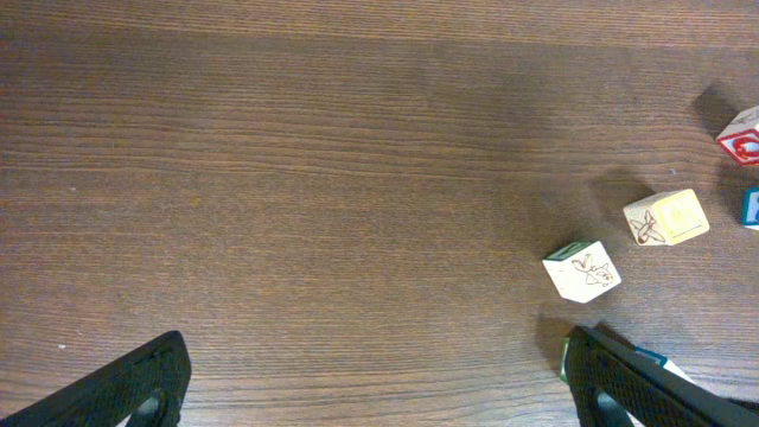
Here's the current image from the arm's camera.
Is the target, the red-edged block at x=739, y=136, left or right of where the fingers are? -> Right
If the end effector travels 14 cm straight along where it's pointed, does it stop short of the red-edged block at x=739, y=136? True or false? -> True
